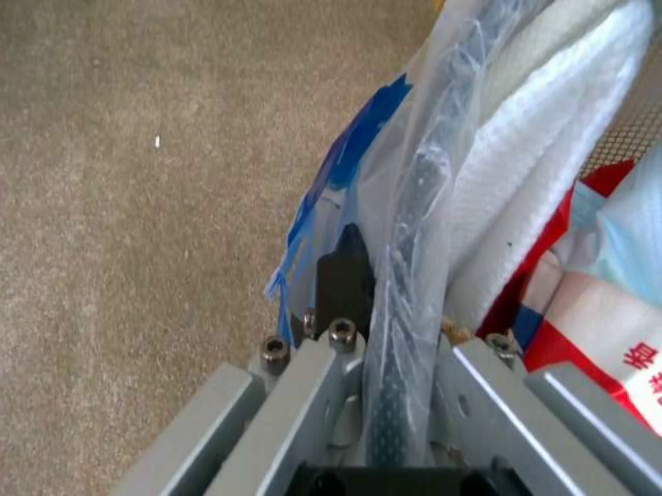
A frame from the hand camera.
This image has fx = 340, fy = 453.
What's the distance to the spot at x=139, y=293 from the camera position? Approximately 355 mm.
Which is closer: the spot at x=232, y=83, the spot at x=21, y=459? The nearer one is the spot at x=21, y=459.
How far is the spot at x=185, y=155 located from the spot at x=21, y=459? About 271 mm apart.
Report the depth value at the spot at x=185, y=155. Its depth is about 410 mm.
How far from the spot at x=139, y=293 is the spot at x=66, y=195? That's roughly 118 mm.
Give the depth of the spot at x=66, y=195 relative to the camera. The depth is 365 mm.
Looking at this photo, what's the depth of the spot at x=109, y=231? It's 365 mm away.
